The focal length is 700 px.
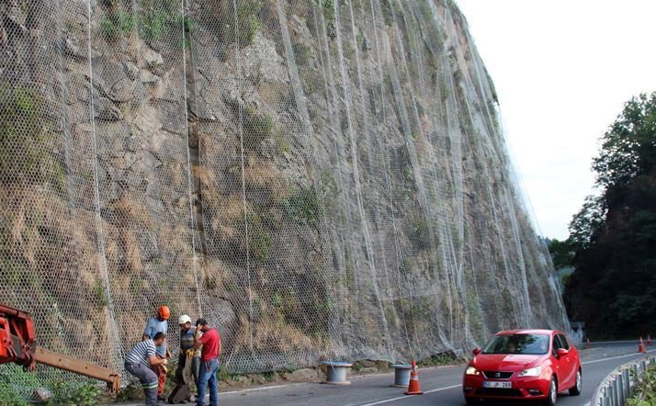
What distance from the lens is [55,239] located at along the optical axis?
483 inches

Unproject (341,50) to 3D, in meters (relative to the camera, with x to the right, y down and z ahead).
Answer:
(0.42, -4.88, 22.50)

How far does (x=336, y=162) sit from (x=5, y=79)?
403 inches

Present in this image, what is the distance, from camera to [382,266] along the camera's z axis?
21.1 m

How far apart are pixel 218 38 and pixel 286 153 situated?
3494 mm

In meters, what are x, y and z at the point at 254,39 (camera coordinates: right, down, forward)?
(-2.01, -4.43, 18.87)

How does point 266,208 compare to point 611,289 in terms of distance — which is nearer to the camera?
point 266,208

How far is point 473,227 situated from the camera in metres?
29.2

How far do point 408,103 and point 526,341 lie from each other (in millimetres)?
14799

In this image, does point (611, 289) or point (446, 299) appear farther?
point (611, 289)

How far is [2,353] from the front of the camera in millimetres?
7604

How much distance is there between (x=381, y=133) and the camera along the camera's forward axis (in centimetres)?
2355

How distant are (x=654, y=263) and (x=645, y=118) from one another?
1317 cm

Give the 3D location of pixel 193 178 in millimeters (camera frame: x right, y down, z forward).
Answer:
(-3200, -579, 16476)

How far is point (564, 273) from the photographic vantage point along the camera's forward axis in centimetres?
7931

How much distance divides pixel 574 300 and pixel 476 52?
28178mm

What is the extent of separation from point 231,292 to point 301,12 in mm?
9971

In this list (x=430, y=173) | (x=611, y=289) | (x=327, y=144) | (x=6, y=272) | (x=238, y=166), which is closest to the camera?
(x=6, y=272)

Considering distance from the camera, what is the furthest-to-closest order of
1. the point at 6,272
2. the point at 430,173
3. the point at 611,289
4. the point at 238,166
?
the point at 611,289, the point at 430,173, the point at 238,166, the point at 6,272

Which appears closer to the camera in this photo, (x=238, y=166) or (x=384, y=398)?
(x=384, y=398)

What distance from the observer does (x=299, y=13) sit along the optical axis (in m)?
21.6

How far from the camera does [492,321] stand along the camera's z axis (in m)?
27.3

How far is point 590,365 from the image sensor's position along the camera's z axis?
23414 mm
